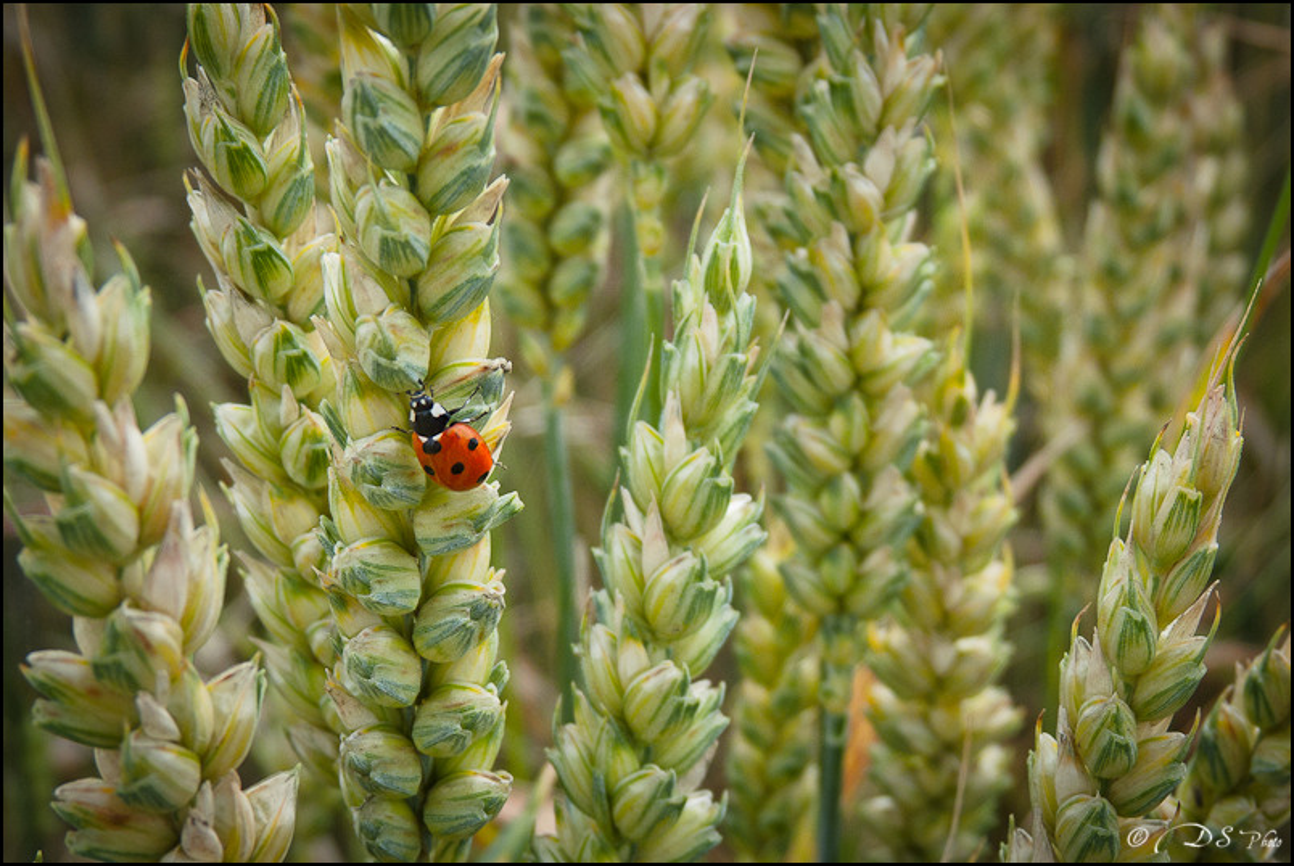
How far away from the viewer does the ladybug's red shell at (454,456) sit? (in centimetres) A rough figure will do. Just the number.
9
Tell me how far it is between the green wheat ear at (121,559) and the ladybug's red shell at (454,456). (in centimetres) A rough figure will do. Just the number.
2
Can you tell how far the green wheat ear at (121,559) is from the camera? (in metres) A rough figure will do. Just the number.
0.08
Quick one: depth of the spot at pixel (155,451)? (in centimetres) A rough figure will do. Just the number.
8
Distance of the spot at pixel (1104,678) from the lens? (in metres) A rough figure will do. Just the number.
0.09
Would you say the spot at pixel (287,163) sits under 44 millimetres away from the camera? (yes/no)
No
